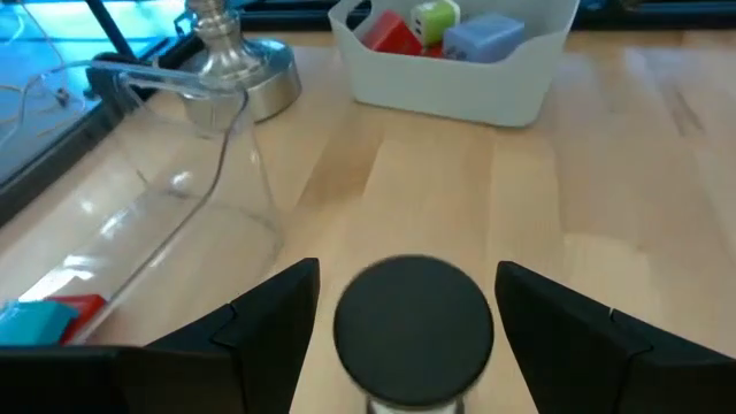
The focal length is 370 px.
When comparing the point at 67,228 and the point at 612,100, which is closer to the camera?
the point at 67,228

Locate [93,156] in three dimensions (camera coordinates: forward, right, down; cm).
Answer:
(35.8, -27.0, -5.2)

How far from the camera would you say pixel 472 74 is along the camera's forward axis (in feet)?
0.954

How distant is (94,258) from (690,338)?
0.376m

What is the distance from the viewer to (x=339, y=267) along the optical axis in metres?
0.242

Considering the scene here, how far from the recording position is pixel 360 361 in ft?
0.336

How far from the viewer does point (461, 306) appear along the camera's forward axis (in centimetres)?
11.1

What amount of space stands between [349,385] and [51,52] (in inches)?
151.00

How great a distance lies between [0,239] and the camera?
0.293 metres

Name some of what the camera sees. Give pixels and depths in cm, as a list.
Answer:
- black top cap (414, 328): 10.7 cm

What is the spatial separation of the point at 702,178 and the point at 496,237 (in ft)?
0.514

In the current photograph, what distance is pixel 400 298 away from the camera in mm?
114

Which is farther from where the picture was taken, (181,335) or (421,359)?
(421,359)

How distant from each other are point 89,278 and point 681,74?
52.9 centimetres

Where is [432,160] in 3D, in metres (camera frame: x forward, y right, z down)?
(0.302, 0.050, -0.041)

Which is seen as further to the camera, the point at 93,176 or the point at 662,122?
the point at 93,176

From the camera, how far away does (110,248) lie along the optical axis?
10.82 inches

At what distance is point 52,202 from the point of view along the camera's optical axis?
0.317m
